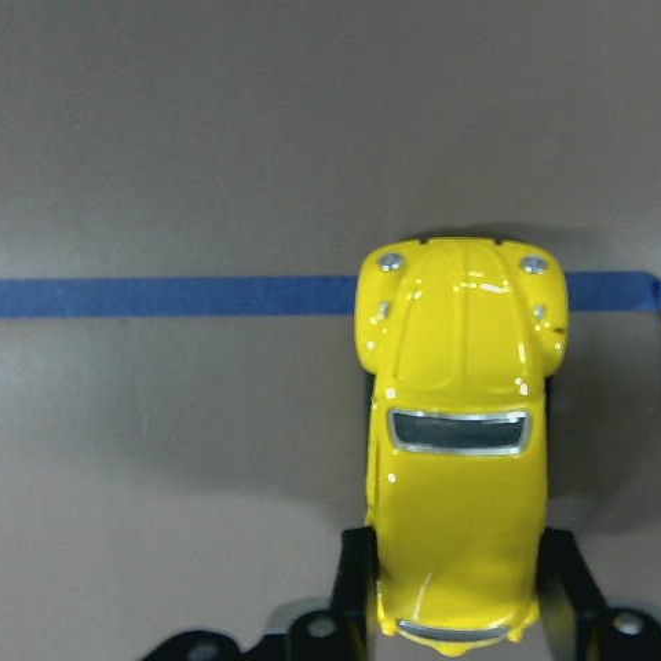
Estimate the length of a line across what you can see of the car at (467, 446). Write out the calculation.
Real span ≈ 3.8 cm
Edges: (369, 446), (546, 446)
Span in the image = 546 - 369 = 177 px
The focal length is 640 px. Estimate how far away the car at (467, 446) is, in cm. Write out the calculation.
Depth = focal length * real span / span in the image = 640 * 3.8 / 177 = 13.7 cm
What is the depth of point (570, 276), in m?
0.160
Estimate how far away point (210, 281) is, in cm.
16.2
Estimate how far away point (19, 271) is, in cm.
16.2
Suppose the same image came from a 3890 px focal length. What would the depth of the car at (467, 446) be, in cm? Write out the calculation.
Depth = focal length * real span / span in the image = 3890 * 3.8 / 177 = 83.5 cm
